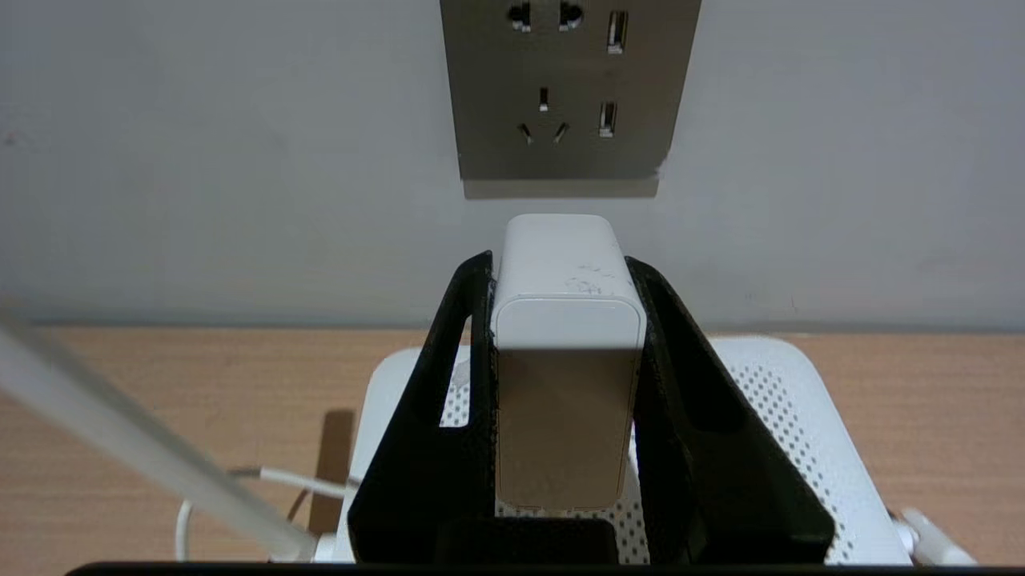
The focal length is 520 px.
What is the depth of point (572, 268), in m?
0.093
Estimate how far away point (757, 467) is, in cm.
6.8
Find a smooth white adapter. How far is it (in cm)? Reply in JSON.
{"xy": [567, 311], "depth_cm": 8.5}
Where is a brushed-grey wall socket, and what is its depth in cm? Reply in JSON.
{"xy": [561, 95], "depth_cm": 17.7}
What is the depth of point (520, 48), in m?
0.165
